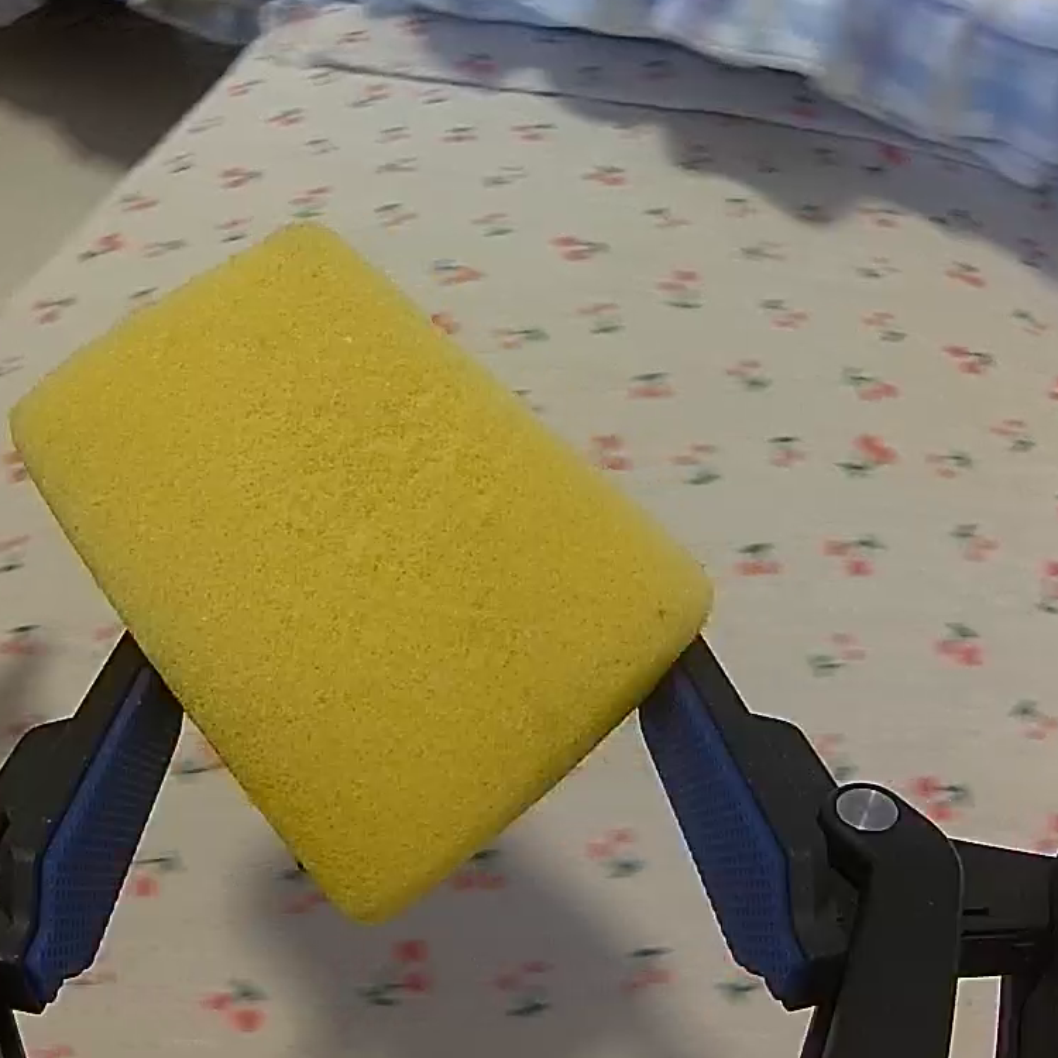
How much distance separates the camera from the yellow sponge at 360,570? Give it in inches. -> Around 4.0 in.
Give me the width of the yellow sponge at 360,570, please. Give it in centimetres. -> 5.6 cm or so.
